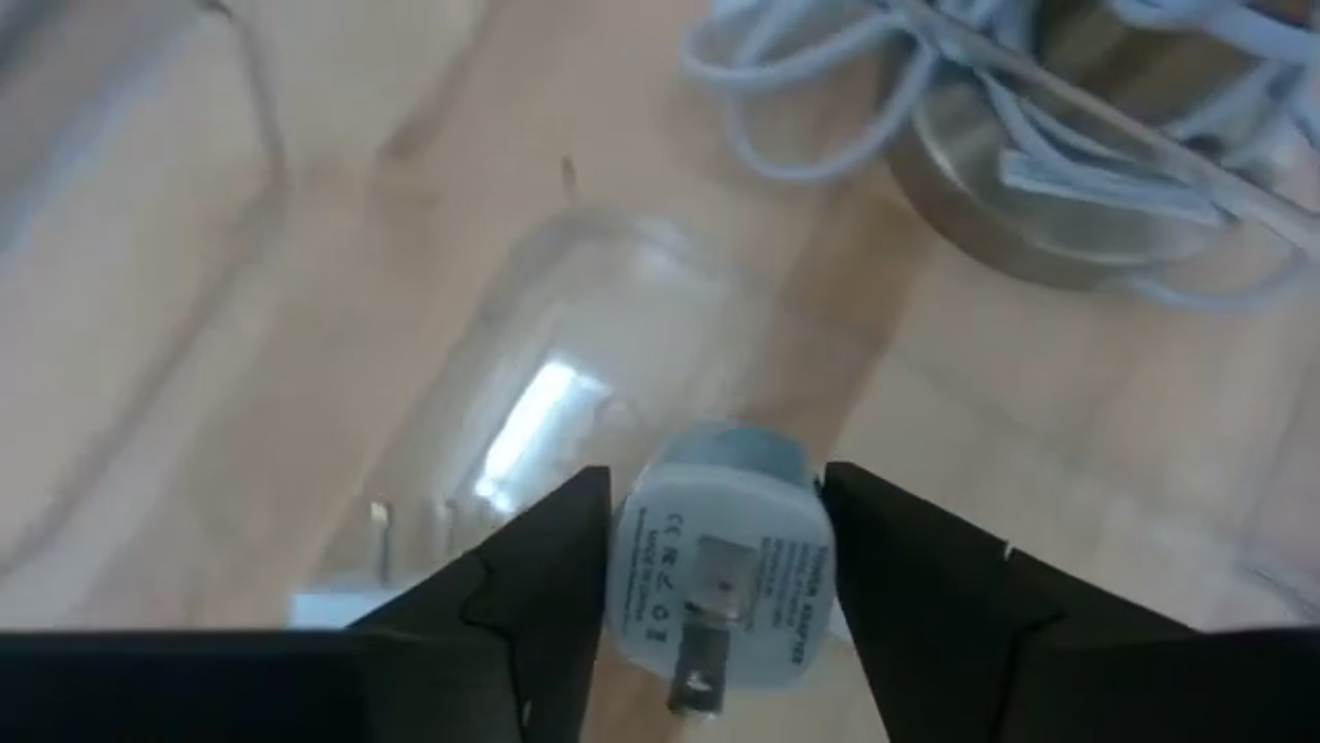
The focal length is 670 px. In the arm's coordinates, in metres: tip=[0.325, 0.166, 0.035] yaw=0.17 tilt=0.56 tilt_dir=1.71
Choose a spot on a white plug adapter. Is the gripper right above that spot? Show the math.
White plug adapter: pixel (720, 578)
Going straight down, the gripper lands at: (726, 494)
Error right in the image ≈ -0.004 m
Error up in the image ≈ -0.011 m
Image right, in the arm's axes = (cos(yaw), sin(yaw)) = (cos(0.17), sin(0.17)) = (0.986, 0.169)
Image up, in the arm's axes = (-sin(yaw), cos(yaw)) = (-0.169, 0.986)
Move = error right × image right + error up × image up = -0.004 × (0.986, 0.169) + (-0.011) × (-0.169, 0.986) = (-0.002, -0.012) m
Goal = tip + move = (0.325, 0.166) + (-0.002, -0.012) = (0.323, 0.154) m
Length of the move = √((-0.002)² + (-0.012)²) = 0.012 m
Lined up (within 0.02 m)? 0.012 < 0.02, so yes
